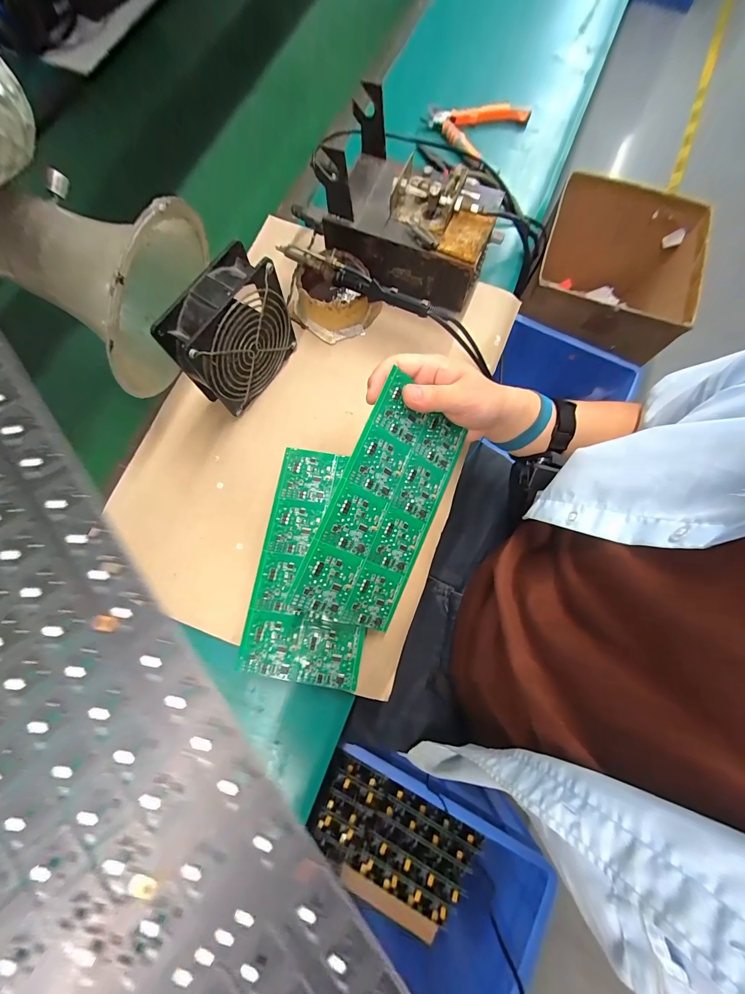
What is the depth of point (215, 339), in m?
0.328
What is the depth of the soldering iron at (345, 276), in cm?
38.4
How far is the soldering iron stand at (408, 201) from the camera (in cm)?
40.0
